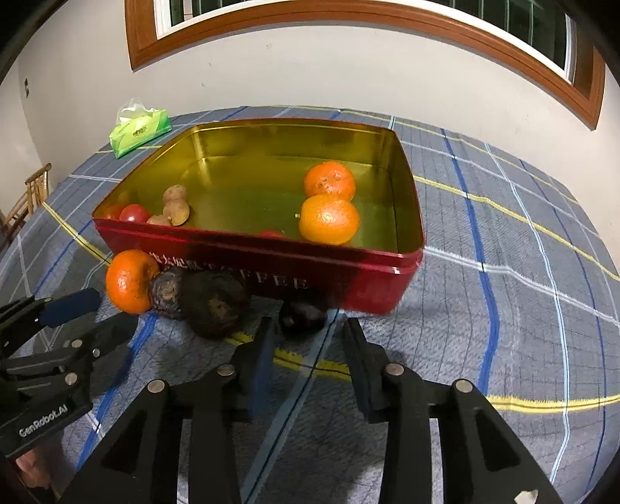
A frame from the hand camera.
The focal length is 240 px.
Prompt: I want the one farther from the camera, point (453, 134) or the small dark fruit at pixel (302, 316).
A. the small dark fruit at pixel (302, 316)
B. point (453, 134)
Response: B

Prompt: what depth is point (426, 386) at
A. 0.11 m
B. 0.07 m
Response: B

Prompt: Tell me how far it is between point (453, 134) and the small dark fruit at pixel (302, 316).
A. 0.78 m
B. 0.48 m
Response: B

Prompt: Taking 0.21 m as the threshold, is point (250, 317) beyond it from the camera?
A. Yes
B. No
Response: B

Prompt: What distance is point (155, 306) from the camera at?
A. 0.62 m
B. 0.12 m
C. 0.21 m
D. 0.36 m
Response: B

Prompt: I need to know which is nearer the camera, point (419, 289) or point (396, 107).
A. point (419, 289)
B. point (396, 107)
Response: A

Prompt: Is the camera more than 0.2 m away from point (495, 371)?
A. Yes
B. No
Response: B

